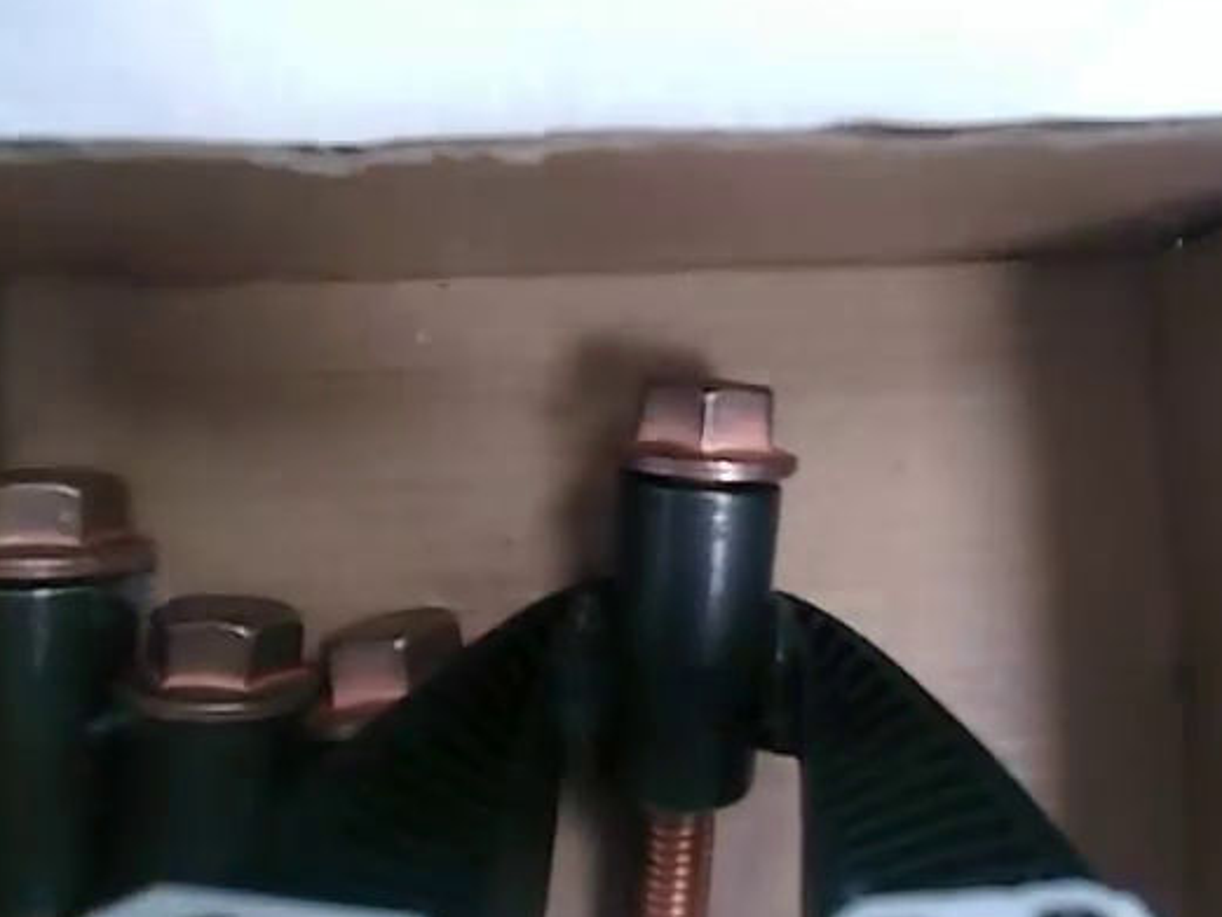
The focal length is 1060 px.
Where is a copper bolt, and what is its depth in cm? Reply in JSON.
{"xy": [41, 524], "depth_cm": 11.5}
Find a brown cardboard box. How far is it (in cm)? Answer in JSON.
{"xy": [1108, 381], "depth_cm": 14.2}
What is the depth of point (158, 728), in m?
0.113
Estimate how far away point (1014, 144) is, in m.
0.091
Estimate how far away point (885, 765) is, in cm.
9.6
